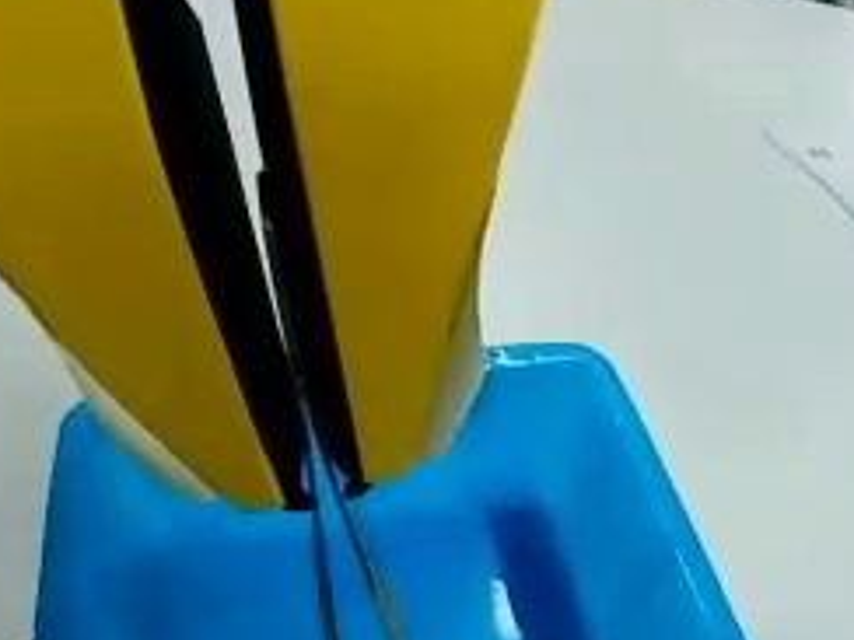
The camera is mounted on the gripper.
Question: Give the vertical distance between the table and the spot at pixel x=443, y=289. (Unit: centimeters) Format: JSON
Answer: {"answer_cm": 12.9}

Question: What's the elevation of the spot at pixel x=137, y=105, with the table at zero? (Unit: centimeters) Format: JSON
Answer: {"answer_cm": 14.3}

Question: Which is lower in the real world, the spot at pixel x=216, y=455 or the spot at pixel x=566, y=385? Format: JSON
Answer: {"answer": "spot at pixel x=566, y=385"}

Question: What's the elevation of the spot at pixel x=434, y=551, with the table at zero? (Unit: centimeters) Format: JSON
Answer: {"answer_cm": 0.0}

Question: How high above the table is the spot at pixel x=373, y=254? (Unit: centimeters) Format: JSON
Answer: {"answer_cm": 13.2}

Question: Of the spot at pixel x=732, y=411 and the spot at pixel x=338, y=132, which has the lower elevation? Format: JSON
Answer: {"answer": "spot at pixel x=732, y=411"}

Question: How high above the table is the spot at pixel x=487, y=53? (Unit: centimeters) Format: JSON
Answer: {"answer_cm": 14.5}

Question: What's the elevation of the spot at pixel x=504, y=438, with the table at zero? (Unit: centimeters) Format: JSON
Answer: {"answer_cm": 3.0}

